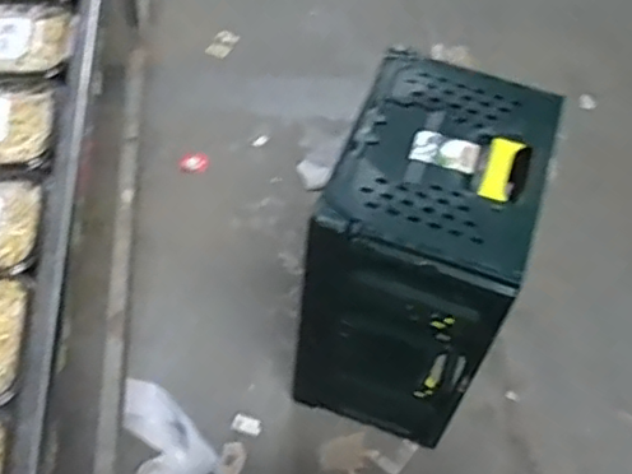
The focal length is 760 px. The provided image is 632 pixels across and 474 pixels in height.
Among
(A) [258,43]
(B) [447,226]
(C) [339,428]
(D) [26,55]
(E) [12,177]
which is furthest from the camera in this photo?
(A) [258,43]

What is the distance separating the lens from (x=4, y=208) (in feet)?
2.38

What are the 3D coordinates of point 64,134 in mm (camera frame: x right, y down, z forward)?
(-269, -110, 823)

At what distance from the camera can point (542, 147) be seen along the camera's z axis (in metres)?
1.24

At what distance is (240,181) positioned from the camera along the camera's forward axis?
6.919 ft

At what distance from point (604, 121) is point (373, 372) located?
54.64 inches

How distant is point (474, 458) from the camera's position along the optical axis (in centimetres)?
159.4

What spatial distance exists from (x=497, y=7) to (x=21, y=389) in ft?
6.70

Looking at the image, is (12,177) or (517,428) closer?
(12,177)

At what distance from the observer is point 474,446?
5.290 ft

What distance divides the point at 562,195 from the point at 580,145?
0.23m

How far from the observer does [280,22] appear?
2433 millimetres

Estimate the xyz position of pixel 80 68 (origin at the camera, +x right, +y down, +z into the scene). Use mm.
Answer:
(-268, -193, 877)

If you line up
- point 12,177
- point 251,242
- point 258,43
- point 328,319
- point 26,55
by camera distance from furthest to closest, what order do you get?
point 258,43, point 251,242, point 328,319, point 26,55, point 12,177

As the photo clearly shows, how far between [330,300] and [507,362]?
0.68 metres

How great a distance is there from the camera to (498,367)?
1737 mm

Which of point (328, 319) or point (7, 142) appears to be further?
point (328, 319)

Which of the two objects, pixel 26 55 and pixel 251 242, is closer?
pixel 26 55

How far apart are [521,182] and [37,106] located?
0.73 metres

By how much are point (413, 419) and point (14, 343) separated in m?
1.00

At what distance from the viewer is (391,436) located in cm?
159.5

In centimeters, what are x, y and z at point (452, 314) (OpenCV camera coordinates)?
(20.8, 11.7, 115.2)

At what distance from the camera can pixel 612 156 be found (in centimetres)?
228.2
